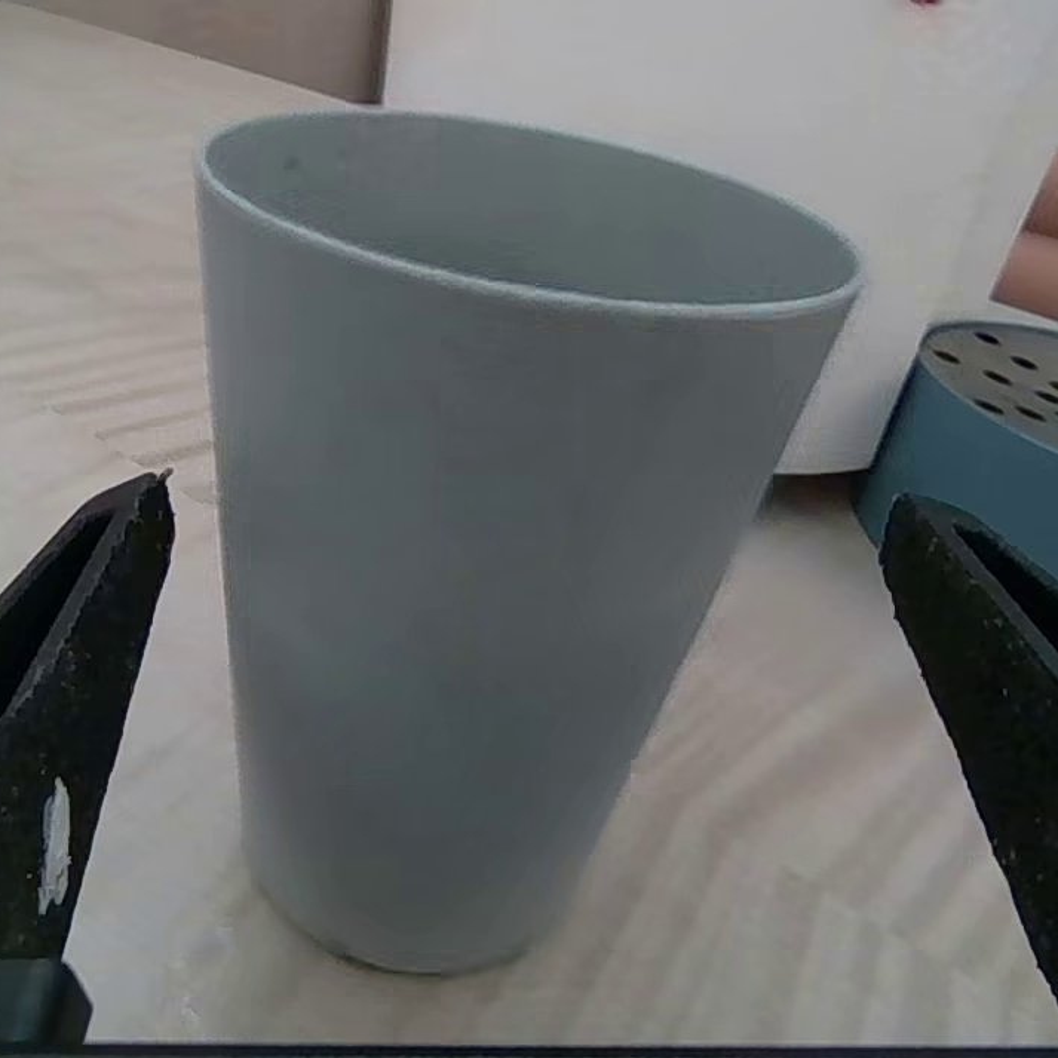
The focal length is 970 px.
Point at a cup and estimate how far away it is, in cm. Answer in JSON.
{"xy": [499, 592], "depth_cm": 10.4}
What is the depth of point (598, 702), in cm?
11.9
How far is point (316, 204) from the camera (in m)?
0.133
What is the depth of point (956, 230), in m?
0.251
